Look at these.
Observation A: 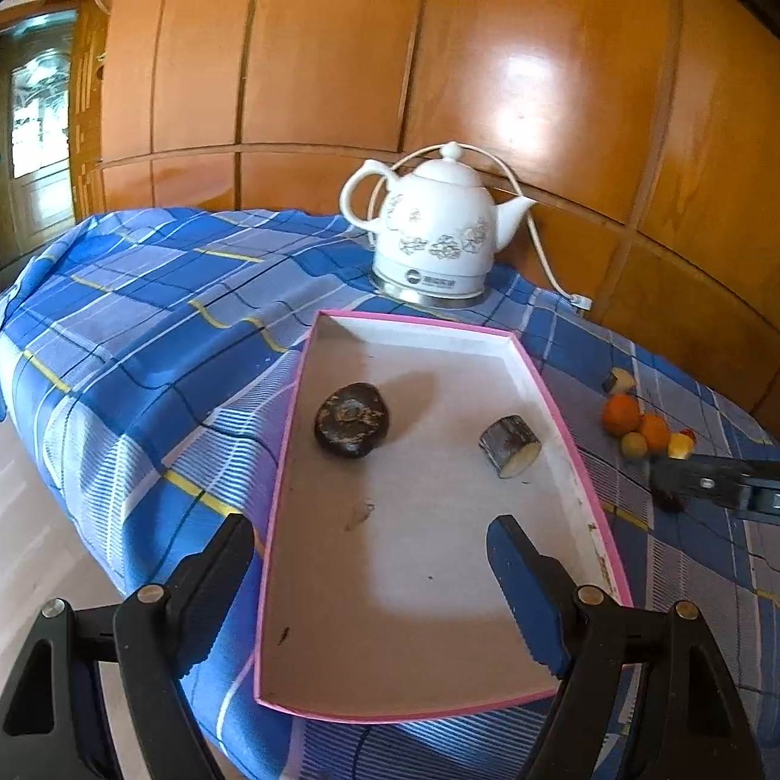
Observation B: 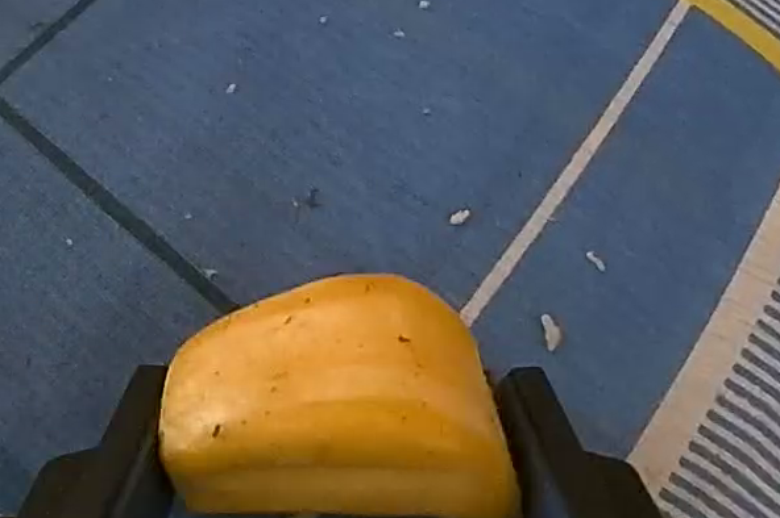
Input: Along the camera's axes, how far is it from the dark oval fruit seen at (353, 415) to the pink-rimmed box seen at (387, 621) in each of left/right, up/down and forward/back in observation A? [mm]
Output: right by 18 mm, down by 102 mm, back by 64 mm
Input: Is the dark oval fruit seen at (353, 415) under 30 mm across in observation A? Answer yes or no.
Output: no
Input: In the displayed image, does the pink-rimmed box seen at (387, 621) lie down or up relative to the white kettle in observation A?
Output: down
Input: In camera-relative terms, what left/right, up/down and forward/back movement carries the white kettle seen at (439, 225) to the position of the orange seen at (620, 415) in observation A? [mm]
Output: right by 148 mm, down by 205 mm, back by 79 mm
